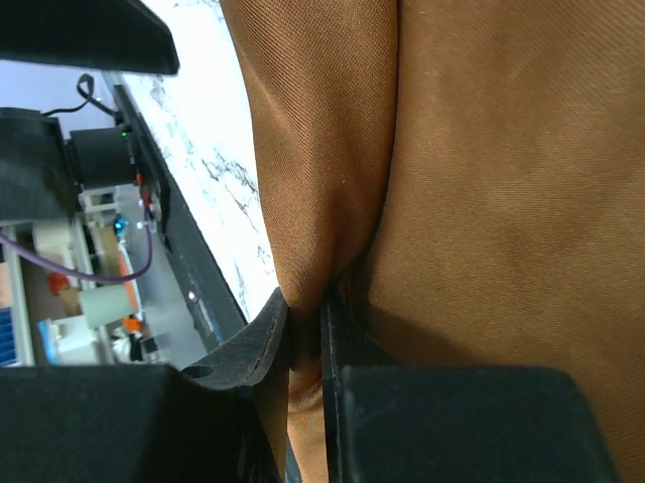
<question>Is the gripper currently to the right of the cloth at x=450, y=145, so that it must move left?</question>
<answer>no</answer>
<question>distance from camera to the cloth at x=450, y=145, in millimetres? Roughly is fine.</question>
<answer>approx. 92mm</answer>
